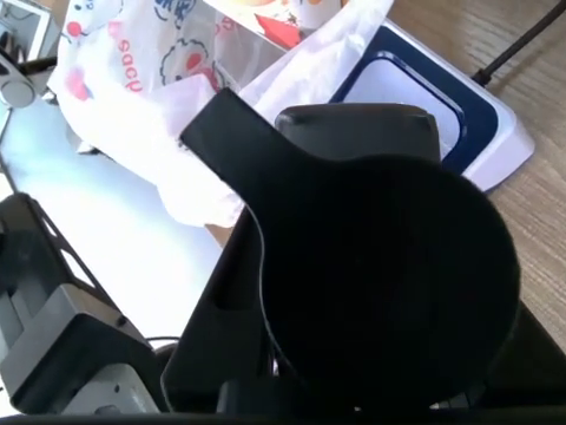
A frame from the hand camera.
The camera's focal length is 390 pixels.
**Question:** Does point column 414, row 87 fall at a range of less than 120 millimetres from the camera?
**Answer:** No

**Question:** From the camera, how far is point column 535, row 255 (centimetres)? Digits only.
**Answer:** 19.9

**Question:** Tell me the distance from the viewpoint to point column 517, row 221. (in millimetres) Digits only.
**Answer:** 206

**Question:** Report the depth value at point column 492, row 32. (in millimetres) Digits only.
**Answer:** 218

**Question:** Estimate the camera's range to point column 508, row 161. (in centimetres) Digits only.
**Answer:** 18.2

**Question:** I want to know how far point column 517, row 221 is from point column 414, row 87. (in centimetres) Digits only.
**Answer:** 9.7

